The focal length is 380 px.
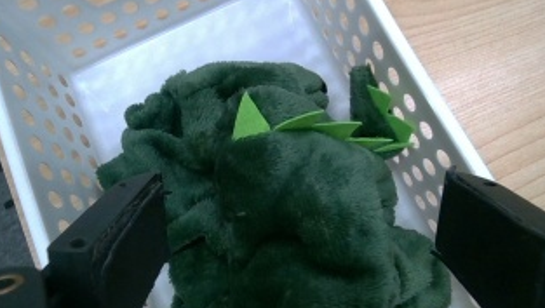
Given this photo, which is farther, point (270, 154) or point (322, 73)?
point (322, 73)

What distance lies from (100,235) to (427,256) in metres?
0.16

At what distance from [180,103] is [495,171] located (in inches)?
7.14

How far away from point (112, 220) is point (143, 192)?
0.048 ft

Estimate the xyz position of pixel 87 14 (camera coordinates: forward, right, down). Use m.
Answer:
(0.210, -0.102, -0.077)

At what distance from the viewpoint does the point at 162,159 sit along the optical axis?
0.626ft

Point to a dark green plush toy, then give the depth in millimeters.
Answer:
(286, 225), 132 millimeters

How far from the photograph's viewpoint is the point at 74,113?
22.1 centimetres

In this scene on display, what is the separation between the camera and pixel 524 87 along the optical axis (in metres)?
0.23

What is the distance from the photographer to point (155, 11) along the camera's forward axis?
229 mm

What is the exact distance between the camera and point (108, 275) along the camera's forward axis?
0.216ft

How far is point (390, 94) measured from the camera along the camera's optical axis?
0.18m

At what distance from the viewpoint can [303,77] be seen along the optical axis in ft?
0.64

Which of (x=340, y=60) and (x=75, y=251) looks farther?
(x=340, y=60)

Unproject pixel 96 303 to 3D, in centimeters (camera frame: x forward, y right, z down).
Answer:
(6.3, -3.0, 2.6)

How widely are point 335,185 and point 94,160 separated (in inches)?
5.99

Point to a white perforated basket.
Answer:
(42, 94)

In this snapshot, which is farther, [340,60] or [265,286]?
[340,60]

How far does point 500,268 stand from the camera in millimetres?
77
